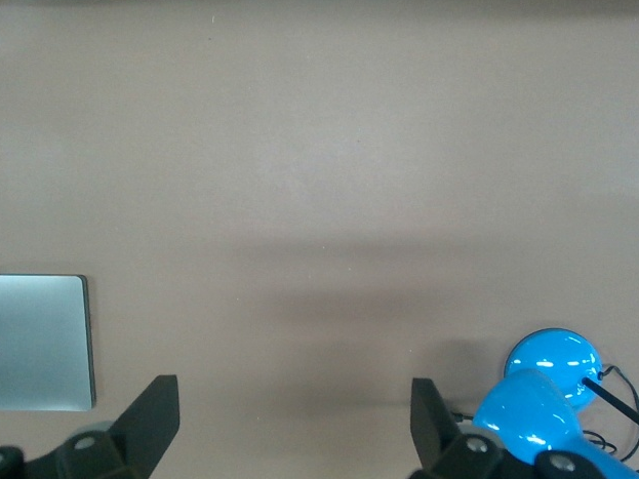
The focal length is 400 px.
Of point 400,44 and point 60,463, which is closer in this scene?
point 60,463

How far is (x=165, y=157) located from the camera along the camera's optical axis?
568mm

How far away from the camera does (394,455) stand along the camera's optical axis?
611 millimetres

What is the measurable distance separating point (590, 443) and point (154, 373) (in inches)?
22.03

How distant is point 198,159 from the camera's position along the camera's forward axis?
0.566m

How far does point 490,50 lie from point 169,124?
0.456 metres

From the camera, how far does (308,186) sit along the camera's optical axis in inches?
22.28

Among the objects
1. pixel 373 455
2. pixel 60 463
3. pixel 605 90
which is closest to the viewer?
pixel 60 463

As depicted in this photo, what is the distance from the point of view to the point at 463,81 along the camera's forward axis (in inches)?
21.33

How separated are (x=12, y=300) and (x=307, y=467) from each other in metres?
0.512

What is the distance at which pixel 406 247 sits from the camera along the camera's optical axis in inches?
22.53

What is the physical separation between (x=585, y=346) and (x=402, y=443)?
0.309 meters

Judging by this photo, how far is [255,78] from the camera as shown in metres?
0.550

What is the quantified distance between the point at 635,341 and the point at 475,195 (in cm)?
32.9

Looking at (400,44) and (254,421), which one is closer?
(400,44)

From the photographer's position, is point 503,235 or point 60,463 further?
point 503,235

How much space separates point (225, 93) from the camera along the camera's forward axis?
55.4 cm

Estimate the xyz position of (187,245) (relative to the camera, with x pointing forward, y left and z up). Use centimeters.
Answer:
(58.2, 19.3, -0.9)

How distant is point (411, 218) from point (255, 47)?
12.66 inches

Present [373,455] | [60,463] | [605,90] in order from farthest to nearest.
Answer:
[373,455], [605,90], [60,463]

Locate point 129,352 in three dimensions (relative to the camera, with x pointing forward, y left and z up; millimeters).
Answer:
(604, 289, -172)

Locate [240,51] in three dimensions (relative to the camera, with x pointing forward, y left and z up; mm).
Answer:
(547, 109, 258)

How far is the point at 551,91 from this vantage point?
54.0cm
